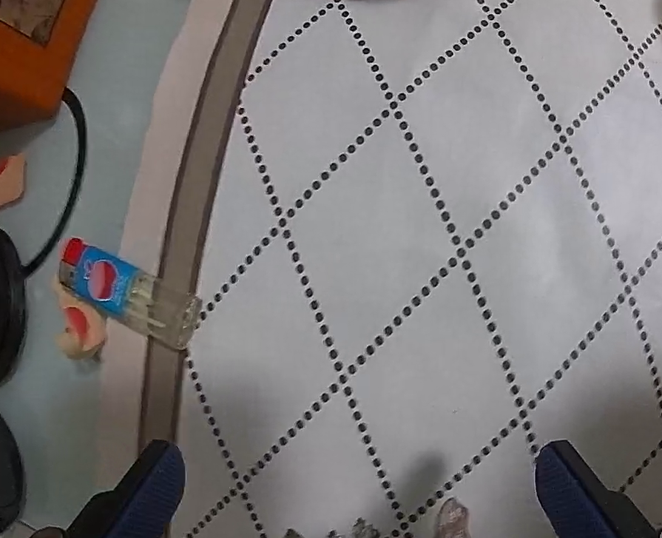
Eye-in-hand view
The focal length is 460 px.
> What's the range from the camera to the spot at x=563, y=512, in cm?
8.3
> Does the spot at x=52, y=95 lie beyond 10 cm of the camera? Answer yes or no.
yes
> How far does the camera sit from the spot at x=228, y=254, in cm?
17.6
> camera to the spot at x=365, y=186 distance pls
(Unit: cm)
16.8
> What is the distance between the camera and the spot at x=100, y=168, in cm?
20.0
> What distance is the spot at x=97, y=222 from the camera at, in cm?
19.6
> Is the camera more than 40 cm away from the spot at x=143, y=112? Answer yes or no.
no
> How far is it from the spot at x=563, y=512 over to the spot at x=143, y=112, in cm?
22.6
